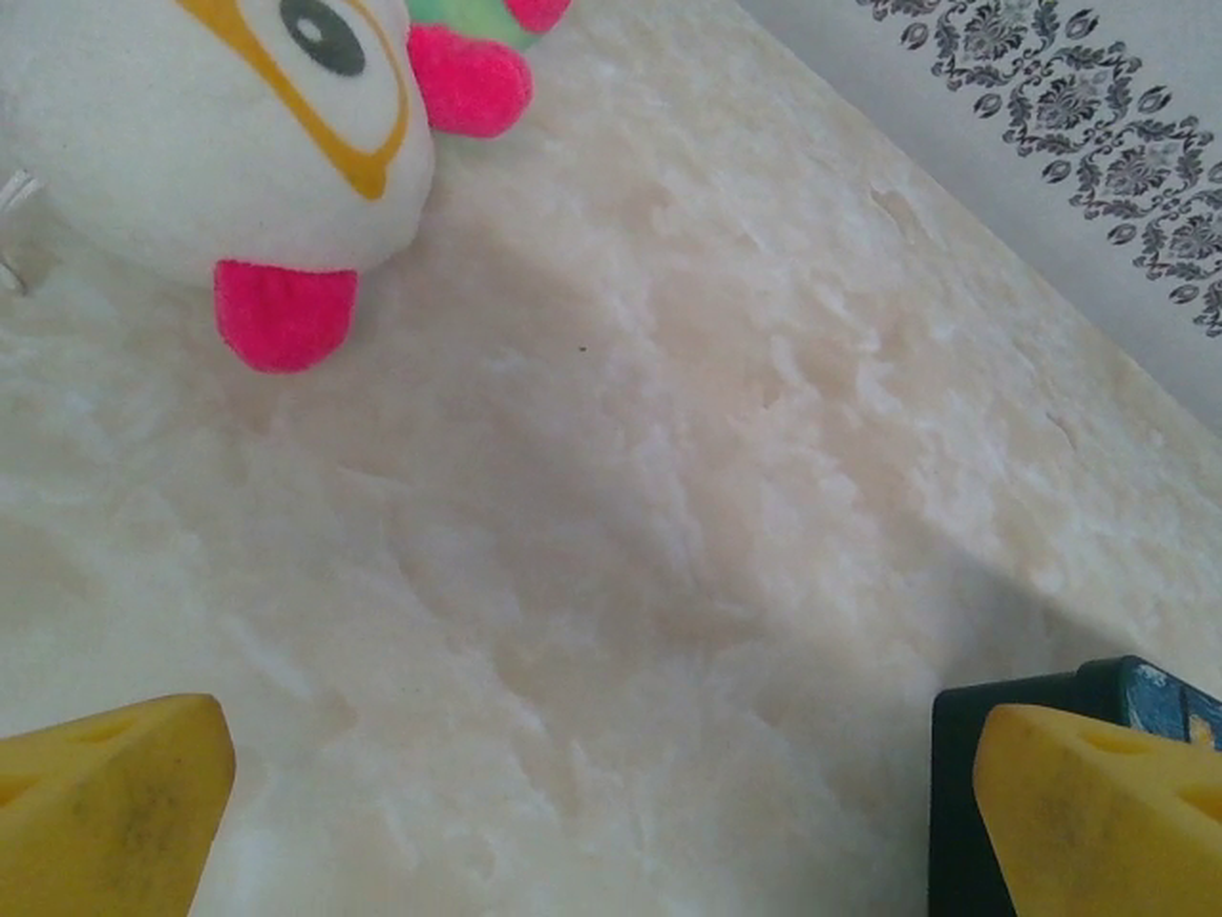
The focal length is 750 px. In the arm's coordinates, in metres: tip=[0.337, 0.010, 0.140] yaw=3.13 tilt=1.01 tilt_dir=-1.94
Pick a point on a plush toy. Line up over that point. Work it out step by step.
Plush toy: at (193, 153)
Where the gripper would land: (359, 785)
Error right in the picture ≈ -0.071 m
Error up in the picture ≈ 0.124 m
Picture right, in the arm's axes = (cos(yaw), sin(yaw)) = (cos(3.13), sin(3.13)) = (-1.000, 0.012)
Picture up, in the arm's axes = (-sin(yaw), cos(yaw)) = (-0.012, -1.000)
Move = error right · picture right + error up · picture up = -0.071 · (-1.000, 0.012) + 0.124 · (-0.012, -1.000) = (0.070, -0.125) m
New position = tip + move = (0.337, 0.010) + (0.070, -0.125) = (0.407, -0.115) m
Length of the move = √(0.070² + (-0.125)²) = 0.143 m
Lined up before moving (within 0.02 m)? 0.143 ≥ 0.02, so no
